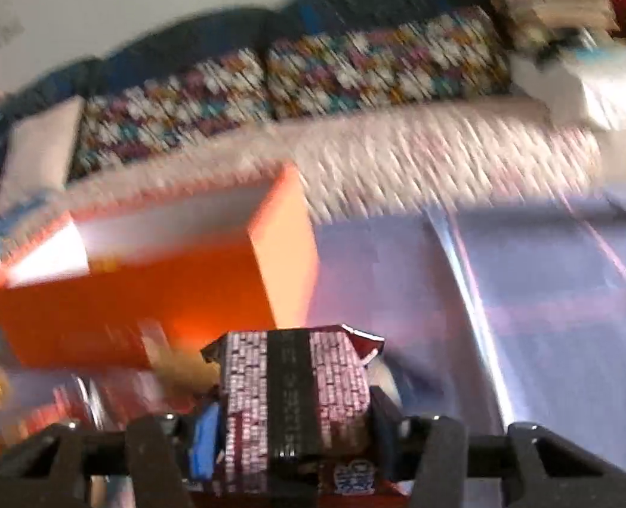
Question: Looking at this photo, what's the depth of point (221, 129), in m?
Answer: 1.361 m.

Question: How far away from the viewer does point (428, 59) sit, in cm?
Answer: 124.5 cm.

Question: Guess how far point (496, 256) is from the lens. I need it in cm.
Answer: 39.9 cm.

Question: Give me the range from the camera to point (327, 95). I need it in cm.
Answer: 130.3 cm.

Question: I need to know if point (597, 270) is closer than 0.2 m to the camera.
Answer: No.

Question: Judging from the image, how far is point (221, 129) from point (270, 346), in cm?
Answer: 132.4 cm.

